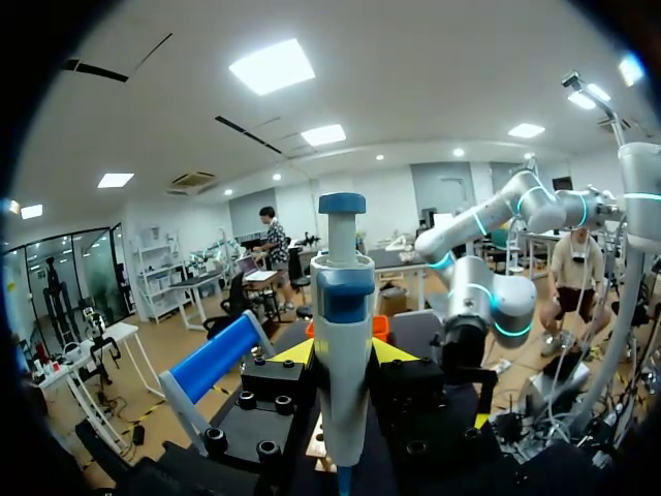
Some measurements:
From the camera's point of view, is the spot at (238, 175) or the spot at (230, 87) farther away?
the spot at (238, 175)
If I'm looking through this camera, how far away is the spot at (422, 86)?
175 cm
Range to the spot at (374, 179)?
521 cm
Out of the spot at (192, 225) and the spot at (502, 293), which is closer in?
the spot at (502, 293)
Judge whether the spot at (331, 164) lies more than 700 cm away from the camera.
no
